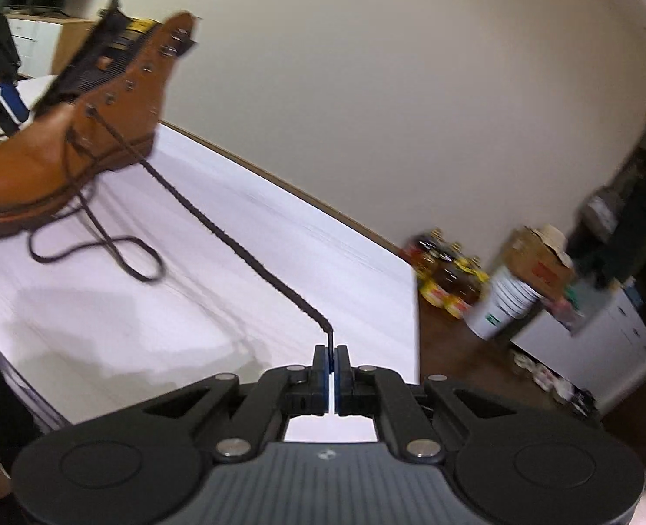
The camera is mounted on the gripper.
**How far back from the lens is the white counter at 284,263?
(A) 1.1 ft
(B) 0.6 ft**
A

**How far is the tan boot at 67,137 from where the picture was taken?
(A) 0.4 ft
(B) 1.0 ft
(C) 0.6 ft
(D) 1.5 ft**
C

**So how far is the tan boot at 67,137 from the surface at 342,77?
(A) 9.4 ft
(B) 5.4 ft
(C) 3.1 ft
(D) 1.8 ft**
B

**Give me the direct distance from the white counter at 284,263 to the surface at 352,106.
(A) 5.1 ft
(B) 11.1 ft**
A

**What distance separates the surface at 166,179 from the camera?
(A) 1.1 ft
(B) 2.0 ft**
A

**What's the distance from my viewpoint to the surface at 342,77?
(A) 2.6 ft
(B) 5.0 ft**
B

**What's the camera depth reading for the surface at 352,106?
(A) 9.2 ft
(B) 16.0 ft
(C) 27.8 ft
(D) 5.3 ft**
D

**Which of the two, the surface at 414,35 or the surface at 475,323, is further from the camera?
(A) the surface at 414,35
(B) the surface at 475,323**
B

